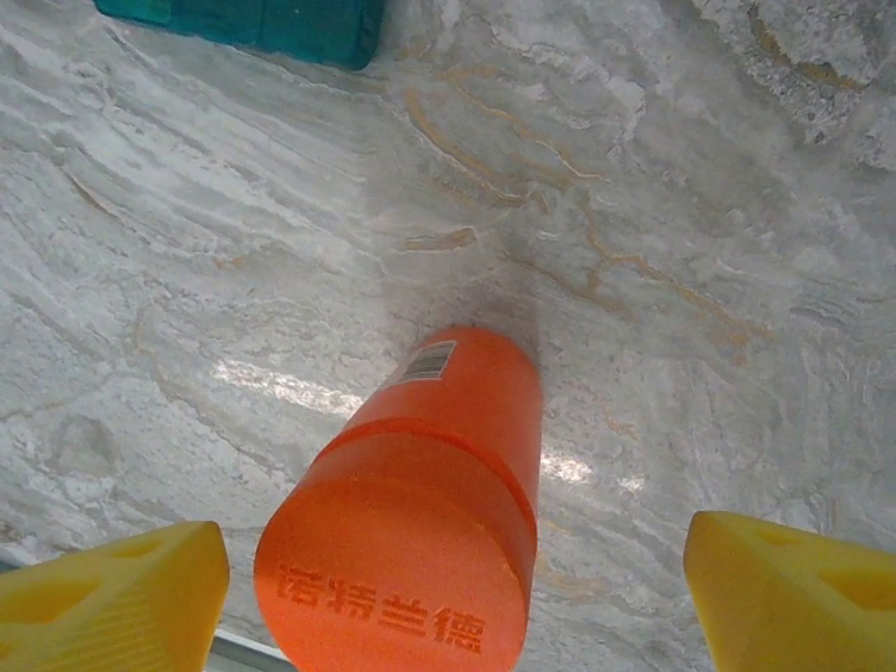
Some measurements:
1. Assuming the barcode label at (427,364) and the orange bottle at (396,553) were identical in real size, which would cover more pixels, the orange bottle at (396,553) or the barcode label at (427,364)?
the orange bottle
2. Sorting items by how far they are from the camera, closest first, does the barcode label at (427,364) come after the orange bottle at (396,553)?
yes
